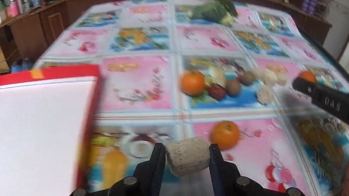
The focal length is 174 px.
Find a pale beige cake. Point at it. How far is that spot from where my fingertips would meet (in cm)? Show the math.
Where the fingertips would meet: pixel (186, 148), depth ≈ 13.1 cm
Pale beige cake: pixel (188, 158), depth ≈ 11.9 cm
Forward = object depth − fingertip depth = 11.9 − 13.1 = -1.2 cm
Right of the fingertips ≈ 0.1 cm
Down from the fingertips ≈ 0.4 cm
Total distance = √(forward² + right² + down²) = √((-1.2)² + 0.1² + 0.4²) = 1.3 cm
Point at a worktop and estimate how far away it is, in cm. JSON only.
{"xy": [143, 84], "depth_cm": 24.9}
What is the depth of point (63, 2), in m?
0.94
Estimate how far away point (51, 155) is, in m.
0.15
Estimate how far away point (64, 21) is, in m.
1.05
